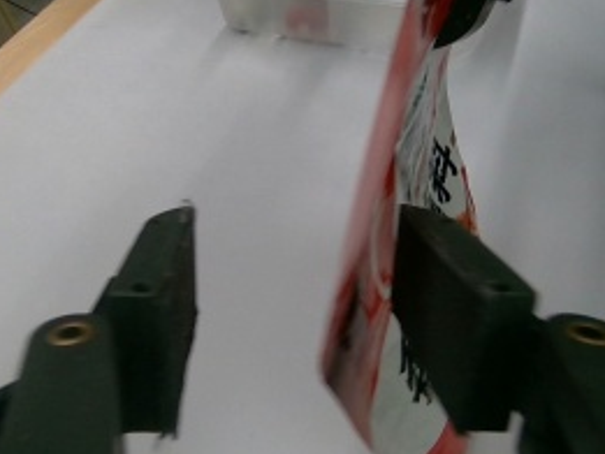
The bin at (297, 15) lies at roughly 16.0 inches from the camera.
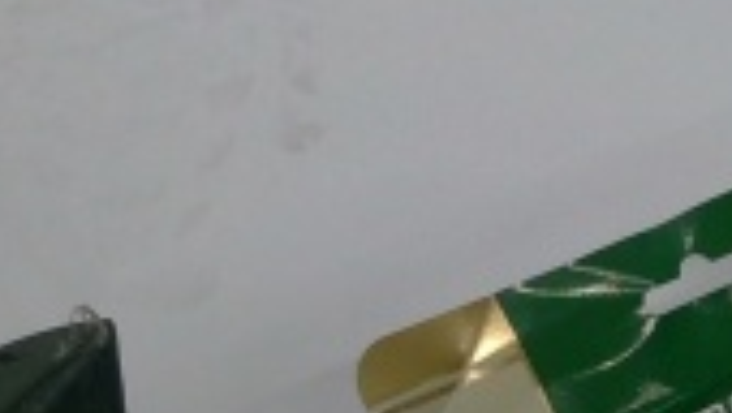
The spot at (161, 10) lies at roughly 11.9 inches from the camera.
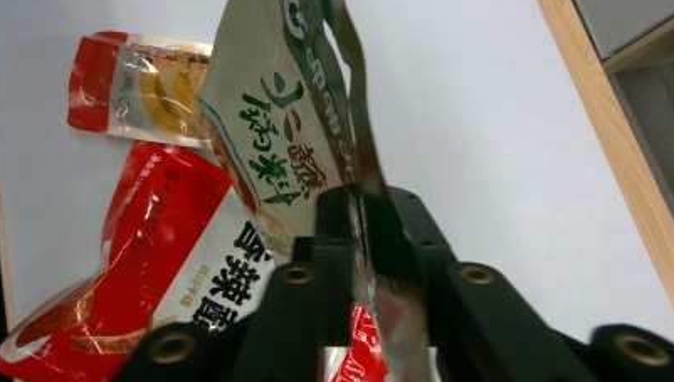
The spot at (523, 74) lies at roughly 14.5 inches from the camera.
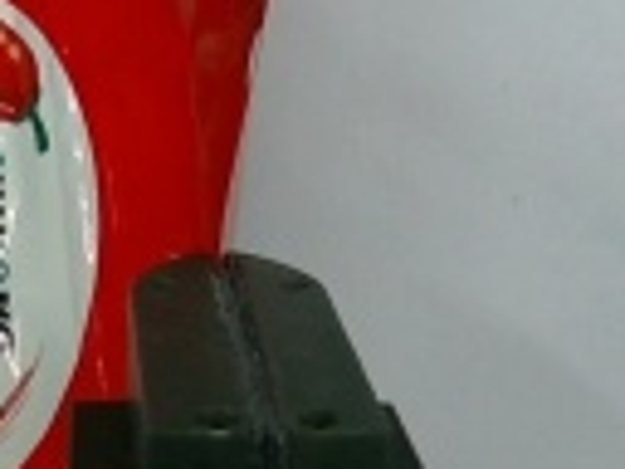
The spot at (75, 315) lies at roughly 5.4 inches from the camera.
